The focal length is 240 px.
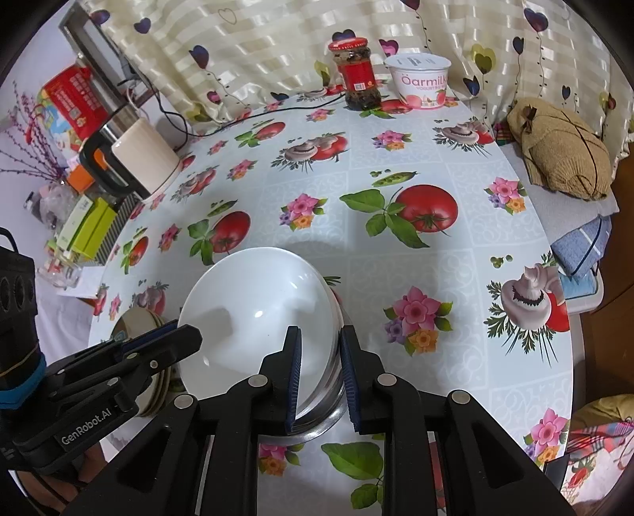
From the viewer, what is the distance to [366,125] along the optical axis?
335mm

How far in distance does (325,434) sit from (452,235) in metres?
0.210

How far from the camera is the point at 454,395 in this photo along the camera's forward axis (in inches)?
2.51

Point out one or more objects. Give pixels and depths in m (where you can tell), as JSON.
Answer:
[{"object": "kettle", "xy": [135, 163], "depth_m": 0.384}, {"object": "white bowl", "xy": [258, 317], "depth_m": 0.175}, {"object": "steel bowl", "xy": [317, 420], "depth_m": 0.135}, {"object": "red-lidded jar", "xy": [356, 76], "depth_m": 0.299}, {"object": "yogurt tub", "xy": [422, 81], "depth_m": 0.270}, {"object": "tan cushion", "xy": [563, 146]}]

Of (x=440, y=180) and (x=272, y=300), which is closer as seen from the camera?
(x=272, y=300)

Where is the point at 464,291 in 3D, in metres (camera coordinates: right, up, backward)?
(0.127, -0.018, -0.181)

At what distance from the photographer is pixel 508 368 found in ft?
0.456

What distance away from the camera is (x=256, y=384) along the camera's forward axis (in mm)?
75

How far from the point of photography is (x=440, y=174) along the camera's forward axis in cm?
24.5

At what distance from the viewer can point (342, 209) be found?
10.37 inches

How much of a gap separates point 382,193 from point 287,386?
0.767ft

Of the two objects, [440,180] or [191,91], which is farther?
[191,91]

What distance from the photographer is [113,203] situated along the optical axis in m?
0.479

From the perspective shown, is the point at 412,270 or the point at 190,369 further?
the point at 412,270

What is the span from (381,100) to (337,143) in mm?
163

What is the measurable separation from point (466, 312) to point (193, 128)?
712 mm

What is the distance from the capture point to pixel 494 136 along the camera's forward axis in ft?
1.393

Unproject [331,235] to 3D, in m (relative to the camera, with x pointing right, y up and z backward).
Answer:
(0.015, 0.036, -0.252)
